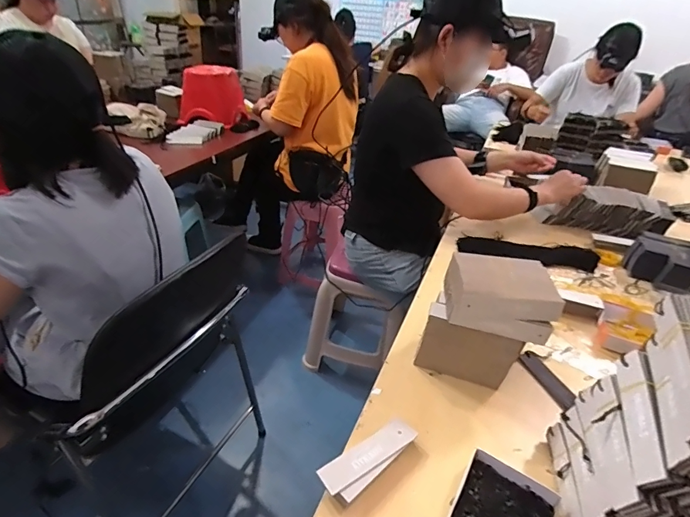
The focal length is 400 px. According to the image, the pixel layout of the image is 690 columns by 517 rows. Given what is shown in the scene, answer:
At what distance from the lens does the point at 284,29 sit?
143.2 centimetres

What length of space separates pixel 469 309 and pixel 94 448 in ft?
2.514

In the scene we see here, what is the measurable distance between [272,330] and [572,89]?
1.849 metres

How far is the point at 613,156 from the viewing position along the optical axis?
4.256 ft

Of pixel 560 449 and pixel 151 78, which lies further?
pixel 151 78

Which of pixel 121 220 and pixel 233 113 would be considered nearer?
pixel 121 220

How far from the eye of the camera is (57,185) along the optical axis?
0.628m

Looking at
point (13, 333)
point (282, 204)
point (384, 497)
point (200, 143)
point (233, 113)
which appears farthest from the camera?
point (282, 204)

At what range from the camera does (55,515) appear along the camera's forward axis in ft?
3.240

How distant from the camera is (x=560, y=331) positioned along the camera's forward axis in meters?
0.729

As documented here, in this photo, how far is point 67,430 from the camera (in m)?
0.641

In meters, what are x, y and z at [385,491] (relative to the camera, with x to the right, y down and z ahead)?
(0.045, 0.267, 0.461)

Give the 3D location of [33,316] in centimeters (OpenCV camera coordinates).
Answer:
(-68.0, 12.7, 83.9)

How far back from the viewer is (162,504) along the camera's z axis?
1117mm

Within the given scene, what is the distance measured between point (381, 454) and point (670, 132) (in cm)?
268.9

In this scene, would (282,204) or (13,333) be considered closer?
(13,333)

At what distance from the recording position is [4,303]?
0.737 m

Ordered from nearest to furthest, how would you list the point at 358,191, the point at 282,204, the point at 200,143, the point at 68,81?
the point at 68,81 < the point at 358,191 < the point at 200,143 < the point at 282,204

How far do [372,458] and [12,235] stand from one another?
2.066 ft

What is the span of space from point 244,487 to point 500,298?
3.263ft

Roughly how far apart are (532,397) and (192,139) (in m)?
1.382

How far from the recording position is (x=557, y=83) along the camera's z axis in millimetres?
2056

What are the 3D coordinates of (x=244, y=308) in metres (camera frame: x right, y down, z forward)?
(-0.544, 0.267, 2.130)
